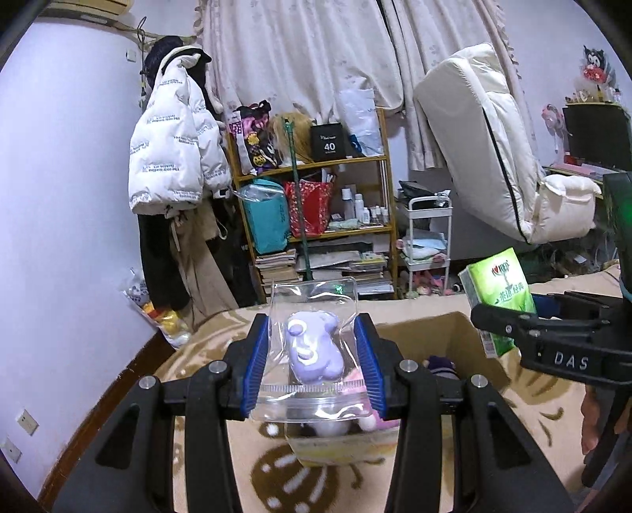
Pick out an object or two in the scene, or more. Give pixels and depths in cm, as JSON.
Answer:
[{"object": "leaning white mattress", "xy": [486, 150], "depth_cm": 60.7}, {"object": "white trolley", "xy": [428, 240], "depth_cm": 100.9}, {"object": "hanging white jacket", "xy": [177, 138], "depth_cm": 69.7}, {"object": "open cardboard box", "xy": [446, 335], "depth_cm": 31.3}, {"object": "cluttered wooden shelf", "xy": [316, 221], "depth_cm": 108.2}, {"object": "purple plush toy", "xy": [312, 351], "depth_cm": 12.2}]

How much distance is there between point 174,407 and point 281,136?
3.670 feet

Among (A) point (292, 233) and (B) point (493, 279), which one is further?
(A) point (292, 233)

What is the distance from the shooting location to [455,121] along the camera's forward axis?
70.8 cm

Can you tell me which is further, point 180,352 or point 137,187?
point 137,187

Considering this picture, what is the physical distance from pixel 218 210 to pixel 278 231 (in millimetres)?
353

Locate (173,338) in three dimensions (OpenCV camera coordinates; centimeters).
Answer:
(-69.8, 40.8, 103.7)

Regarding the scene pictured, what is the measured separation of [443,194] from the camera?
867mm

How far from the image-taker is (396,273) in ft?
3.81

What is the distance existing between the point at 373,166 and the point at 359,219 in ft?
1.07

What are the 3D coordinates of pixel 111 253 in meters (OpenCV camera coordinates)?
(-0.937, -0.022, 0.850)

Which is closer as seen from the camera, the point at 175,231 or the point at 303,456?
the point at 303,456

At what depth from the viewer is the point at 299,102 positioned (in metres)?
1.06

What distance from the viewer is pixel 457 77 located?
529mm

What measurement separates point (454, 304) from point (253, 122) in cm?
98.9

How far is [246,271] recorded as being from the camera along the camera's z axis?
1.21 metres

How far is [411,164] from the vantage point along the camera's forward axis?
44.52 inches

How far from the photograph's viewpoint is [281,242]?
110.0 centimetres
